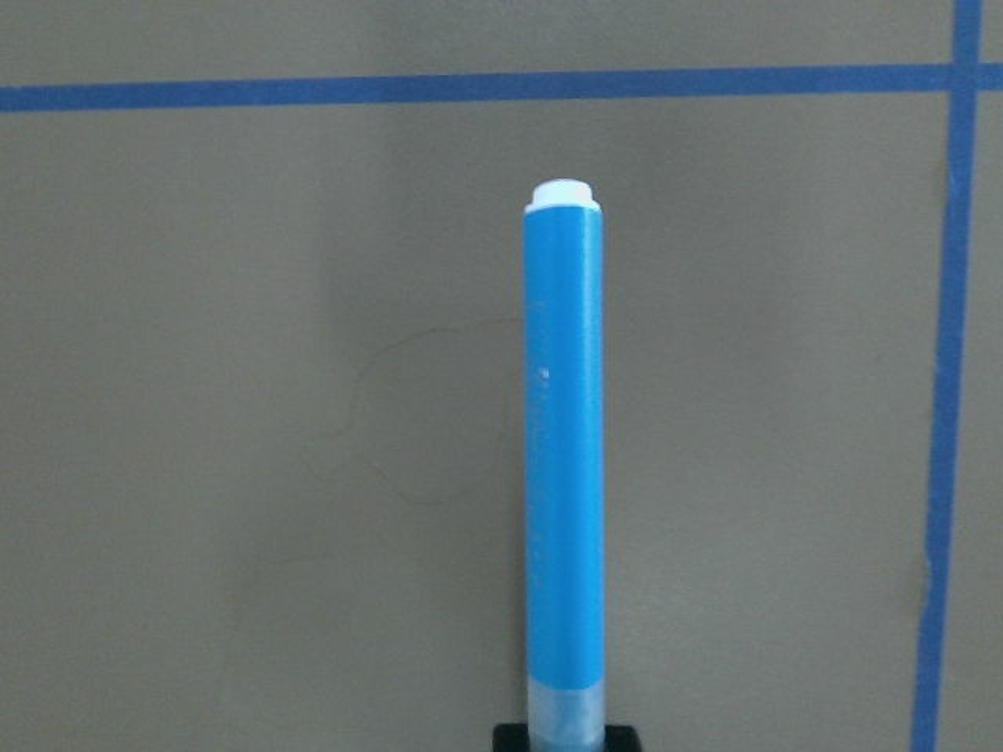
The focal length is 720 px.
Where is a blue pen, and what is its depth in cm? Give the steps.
Position in the image: (561, 215)
Opposite edges: (527, 466), (602, 465)
Size in the image = sqrt((602 - 527)^2 + (466 - 465)^2) = 75 px
Physical size: about 1.4 cm
Depth = focal length * physical size / size in the image = 720 * 1.4 / 75 = 13.4 cm
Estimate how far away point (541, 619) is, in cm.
13.7
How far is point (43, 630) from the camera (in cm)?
30.0
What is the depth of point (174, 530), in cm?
29.5
